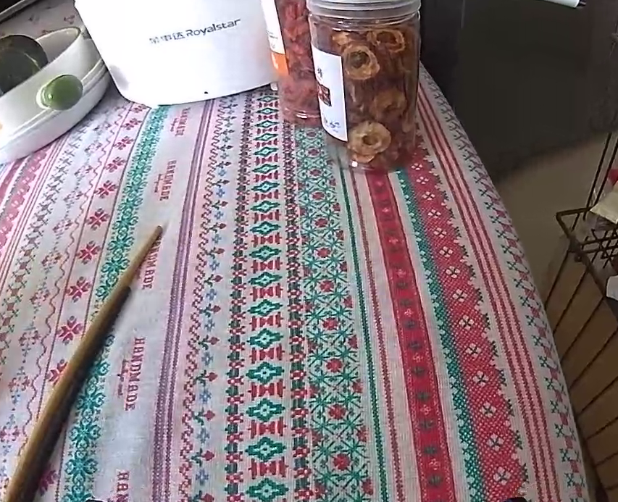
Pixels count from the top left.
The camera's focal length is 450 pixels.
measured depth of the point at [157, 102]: 342 millimetres
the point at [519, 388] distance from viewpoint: 169 millimetres
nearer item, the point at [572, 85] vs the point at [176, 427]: the point at [176, 427]
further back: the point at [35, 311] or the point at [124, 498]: the point at [35, 311]
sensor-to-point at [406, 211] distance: 248 millimetres
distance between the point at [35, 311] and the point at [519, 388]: 268 millimetres
